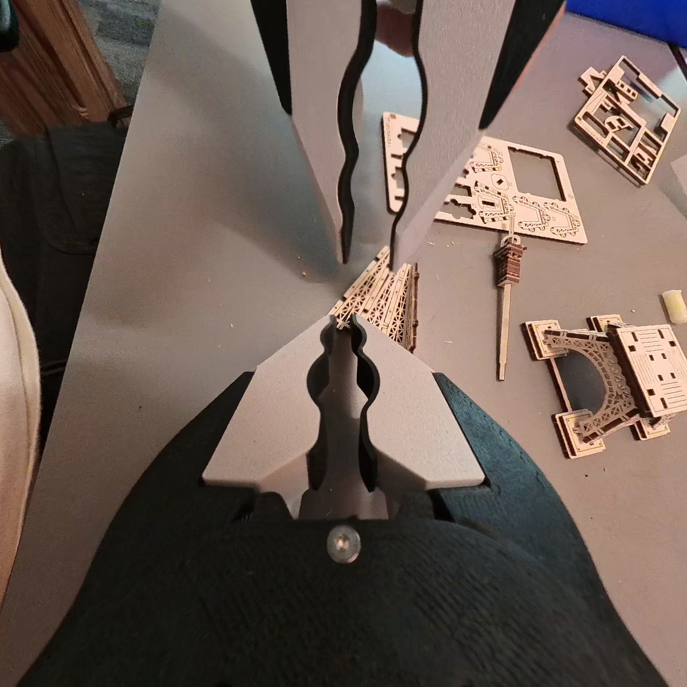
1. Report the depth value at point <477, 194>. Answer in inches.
8.4 in.
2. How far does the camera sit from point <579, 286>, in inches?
8.4 in.
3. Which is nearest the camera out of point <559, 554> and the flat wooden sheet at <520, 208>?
Point <559, 554>.
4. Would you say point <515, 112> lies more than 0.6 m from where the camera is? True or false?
False.
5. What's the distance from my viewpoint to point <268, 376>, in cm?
9.2 cm.
